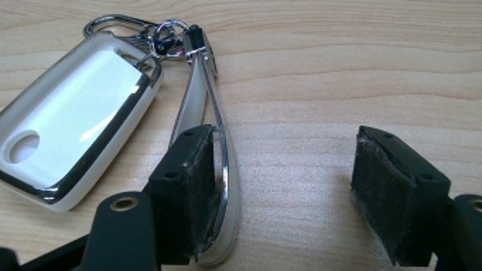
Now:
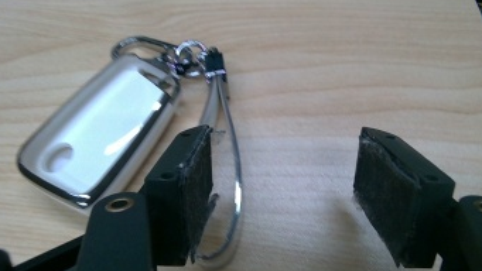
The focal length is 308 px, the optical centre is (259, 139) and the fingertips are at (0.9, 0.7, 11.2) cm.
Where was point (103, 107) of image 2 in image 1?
[76, 91]
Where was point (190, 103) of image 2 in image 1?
[172, 87]
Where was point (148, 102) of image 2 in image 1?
[126, 85]
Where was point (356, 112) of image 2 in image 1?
[353, 97]
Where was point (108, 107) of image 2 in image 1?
[81, 91]
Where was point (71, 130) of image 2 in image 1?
[38, 116]
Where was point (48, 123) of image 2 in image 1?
[10, 108]
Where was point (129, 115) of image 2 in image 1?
[105, 99]
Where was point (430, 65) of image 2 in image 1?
[430, 48]
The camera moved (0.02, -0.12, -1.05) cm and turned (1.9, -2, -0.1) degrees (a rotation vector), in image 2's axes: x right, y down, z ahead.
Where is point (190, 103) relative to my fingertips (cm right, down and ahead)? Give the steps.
Same point in image 1: (172, 87)
Lens distortion: small
With the camera's turn undone = (172, 87) rotated by (-1.9, 2, 0.1) degrees = (184, 98)
Shift in x = 184 - 190 = -6 px, too small to triangulate
Depth ≈ 14.4 cm
Right of the camera = (x - centre x) × depth / focal length = (190 - 259) × 14.4 / 308 = -3.2 cm
Down from the camera = (y - centre y) × depth / focal length = (103 - 139) × 14.4 / 308 = -1.7 cm
From the fingertips = (right, down, depth) - fingertips = (-3.2, -1.7, 14.4) - (0.9, 0.7, 11.2) = (-4.1, -2.4, 3.2) cm
Between the fingers? no
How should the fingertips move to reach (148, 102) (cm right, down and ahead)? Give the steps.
Same point in image 1: (126, 85)
Lens distortion: small
With the camera's turn undone = (126, 85) rotated by (-1.9, 2, 0.1) degrees = (139, 96)
Shift in x = 139 - 148 = -9 px, too small to triangulate
Depth ≈ 12.6 cm
Right of the camera = (x - centre x) × depth / focal length = (148 - 259) × 12.6 / 308 = -4.5 cm
Down from the camera = (y - centre y) × depth / focal length = (102 - 139) × 12.6 / 308 = -1.5 cm
From the fingertips = (right, down, depth) - fingertips = (-4.5, -1.5, 12.6) - (0.9, 0.7, 11.2) = (-5.4, -2.2, 1.4) cm
Between the fingers? no
